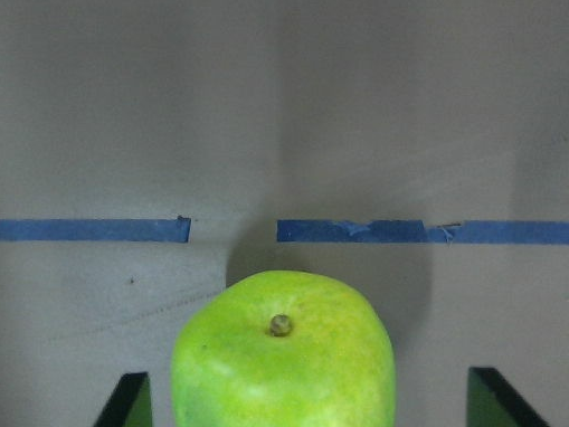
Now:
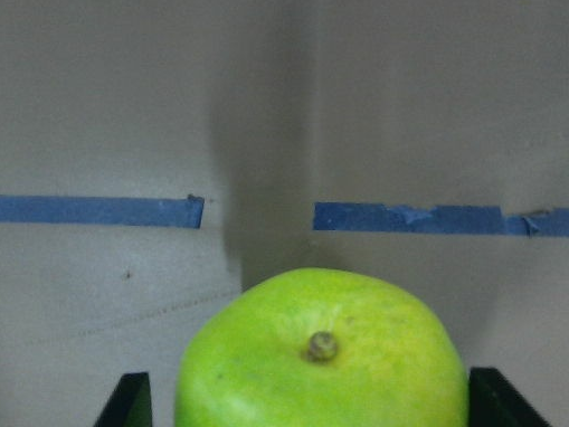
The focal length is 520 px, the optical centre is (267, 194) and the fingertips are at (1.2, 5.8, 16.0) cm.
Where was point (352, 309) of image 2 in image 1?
[303, 297]
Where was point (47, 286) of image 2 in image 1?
[67, 292]
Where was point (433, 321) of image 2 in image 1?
[362, 303]
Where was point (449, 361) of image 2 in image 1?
[372, 329]
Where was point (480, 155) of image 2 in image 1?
[403, 181]
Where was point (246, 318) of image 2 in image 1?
[223, 307]
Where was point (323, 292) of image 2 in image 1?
[282, 286]
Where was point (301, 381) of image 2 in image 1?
[263, 347]
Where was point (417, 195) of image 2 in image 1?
[357, 212]
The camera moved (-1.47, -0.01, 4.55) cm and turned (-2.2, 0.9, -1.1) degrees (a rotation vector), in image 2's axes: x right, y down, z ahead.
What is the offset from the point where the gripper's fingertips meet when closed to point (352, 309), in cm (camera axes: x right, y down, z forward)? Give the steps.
Match in image 1: (303, 297)
Lens distortion: small
With the camera's turn undone = (303, 297) rotated by (2.2, -0.9, 1.1) degrees = (293, 277)
Shift in x = 293 - 352 = -59 px
Pixels from centre = 293 - 267 = 26 px
Depth = (focal length · move right - pixels from centre · move ahead) / shift = (520 · (-1.47) - 26 · 4.55) / (-59) = (-764.4 - 118.3) / (-59) = -882.7 / (-59) = 15.0 cm
Right of the camera = (x - centre x) · depth / focal length = (352 - 267) · 15.0 / 520 = 2.5 cm
Down from the camera = (y - centre y) · depth / focal length = (309 - 194) · 15.0 / 520 = 3.3 cm
Offset = (right, down, depth) - fingertips = (2.5, 3.3, 15.0) - (1.2, 5.8, 16.0) = (1.3, -2.5, -1.0) cm
If I closed now, would that point be between the fingertips? no
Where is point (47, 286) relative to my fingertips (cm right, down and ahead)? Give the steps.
Match in image 1: (67, 292)
Lens distortion: small
With the camera's turn undone = (67, 292) rotated by (2.2, -0.9, 1.1) degrees = (57, 268)
Shift in y = 268 - 286 = -18 px
Pixels from centre = 268 - 194 = 74 px
Depth = (focal length · move down - pixels from centre · move ahead) / shift = (520 · (-0.01) - 74 · 4.55) / (-18) = (-5.2 - 336.7) / (-18) = -341.9 / (-18) = 19.0 cm
Right of the camera = (x - centre x) · depth / focal length = (47 - 267) · 19.0 / 520 = -8.0 cm
Down from the camera = (y - centre y) · depth / focal length = (286 - 194) · 19.0 / 520 = 3.4 cm
Offset = (right, down, depth) - fingertips = (-8.0, 3.4, 19.0) - (1.2, 5.8, 16.0) = (-9.2, -2.4, 3.0) cm
If I closed now, would that point be between the fingertips? no
